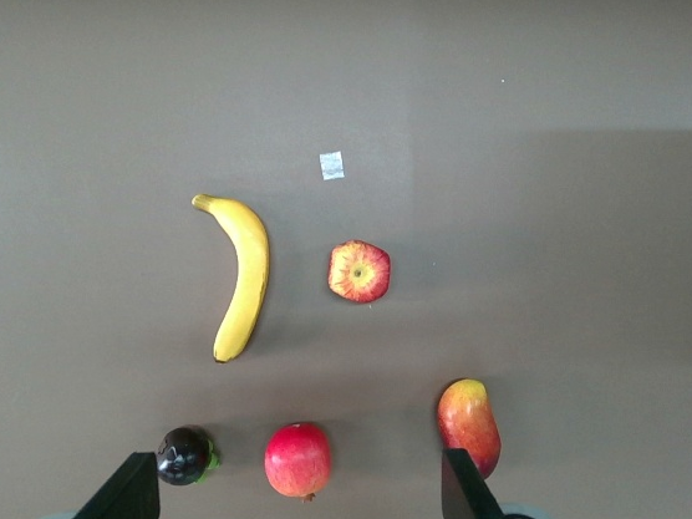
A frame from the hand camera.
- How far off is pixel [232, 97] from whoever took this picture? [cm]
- 54.2 centimetres
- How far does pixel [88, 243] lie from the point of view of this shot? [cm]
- 54.6 centimetres
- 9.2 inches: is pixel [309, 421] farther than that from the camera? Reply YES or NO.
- YES
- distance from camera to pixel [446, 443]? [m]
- 0.549 metres
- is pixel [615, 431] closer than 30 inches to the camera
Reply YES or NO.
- YES
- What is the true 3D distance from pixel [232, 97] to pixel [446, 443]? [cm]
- 46.2 centimetres
